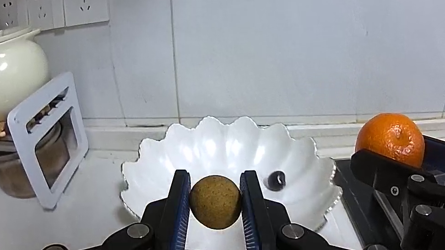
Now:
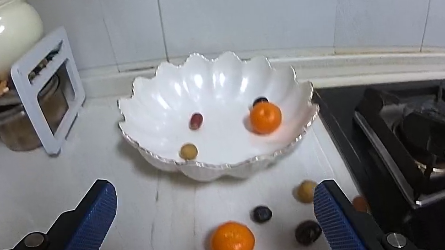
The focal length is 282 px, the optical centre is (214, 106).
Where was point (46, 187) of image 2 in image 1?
[37, 243]
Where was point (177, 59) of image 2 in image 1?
[190, 120]
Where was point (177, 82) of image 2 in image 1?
[188, 147]
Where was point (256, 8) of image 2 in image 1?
[278, 71]
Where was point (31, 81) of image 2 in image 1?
[30, 129]
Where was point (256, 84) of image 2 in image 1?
[272, 155]
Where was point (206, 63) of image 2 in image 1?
[221, 128]
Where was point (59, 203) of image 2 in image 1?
out of view
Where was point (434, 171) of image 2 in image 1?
out of view
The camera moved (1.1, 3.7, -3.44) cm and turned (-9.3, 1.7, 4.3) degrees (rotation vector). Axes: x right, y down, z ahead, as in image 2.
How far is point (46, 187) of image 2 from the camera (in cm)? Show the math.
In image 1: (37, 243)
Lens distortion: too large to triangulate
Estimated depth ≈ 35.7 cm
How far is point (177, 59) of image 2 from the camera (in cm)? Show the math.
In image 1: (190, 120)
Lens distortion: small
With the camera's turn undone = (190, 120) rotated by (9.3, -1.7, -4.3) degrees = (181, 76)
Parallax in y = 76 − 59 = 17 px
Pixels from centre = 76 − 106 = -30 px
Depth = (focal length × move down − pixels from centre × move ahead) / parallax = (282 × 3.7 − (-30) × (-3.44)) / 17 = (1043.4 − 103.2) / 17 = 940.2 / 17 = 55.3 cm
